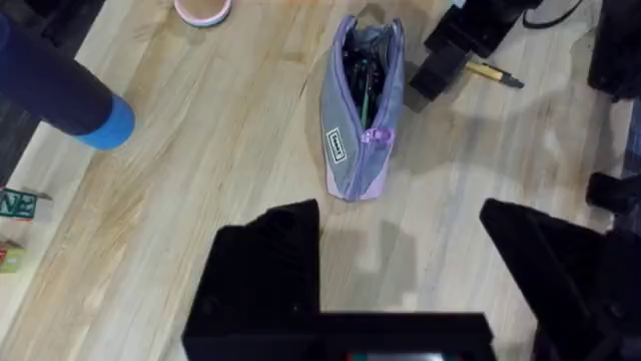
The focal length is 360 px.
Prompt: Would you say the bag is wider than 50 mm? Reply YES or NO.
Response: YES

